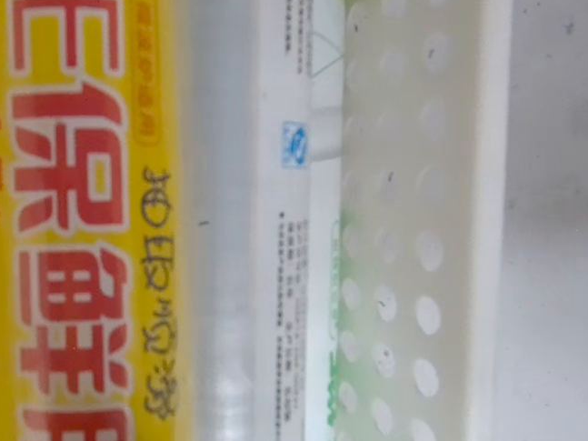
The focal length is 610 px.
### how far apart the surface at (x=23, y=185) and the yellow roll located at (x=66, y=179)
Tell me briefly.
They're about 0.7 centimetres apart.

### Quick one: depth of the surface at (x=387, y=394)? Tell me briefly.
The camera is 17.9 centimetres from the surface at (x=387, y=394).

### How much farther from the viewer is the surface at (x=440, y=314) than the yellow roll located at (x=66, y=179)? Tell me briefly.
Something like 7.6 centimetres.

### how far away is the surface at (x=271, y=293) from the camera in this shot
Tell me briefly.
The depth is 12.8 centimetres.

